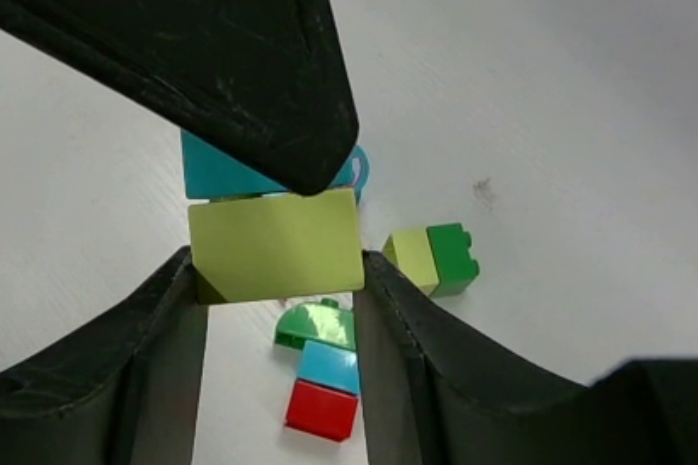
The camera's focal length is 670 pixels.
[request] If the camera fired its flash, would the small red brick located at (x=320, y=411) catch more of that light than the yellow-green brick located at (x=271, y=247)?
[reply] No
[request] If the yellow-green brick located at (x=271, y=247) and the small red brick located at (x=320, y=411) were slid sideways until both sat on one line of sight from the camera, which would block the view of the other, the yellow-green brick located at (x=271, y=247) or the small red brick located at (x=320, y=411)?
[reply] The yellow-green brick
